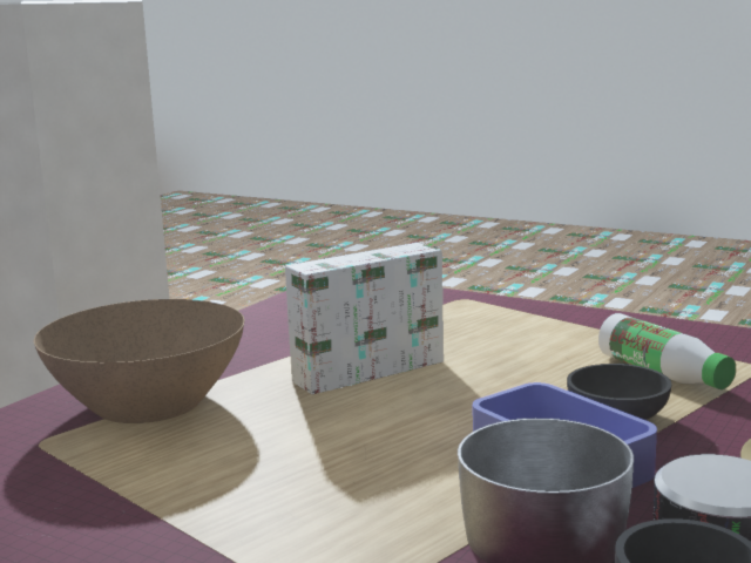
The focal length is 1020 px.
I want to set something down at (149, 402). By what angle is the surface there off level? About 53°
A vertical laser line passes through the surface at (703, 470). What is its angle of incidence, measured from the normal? About 0°
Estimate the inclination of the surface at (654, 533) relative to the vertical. About 0°
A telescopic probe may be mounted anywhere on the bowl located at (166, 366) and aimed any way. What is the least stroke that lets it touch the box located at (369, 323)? About 0.04 m
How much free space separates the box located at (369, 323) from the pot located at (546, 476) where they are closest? About 0.26 m
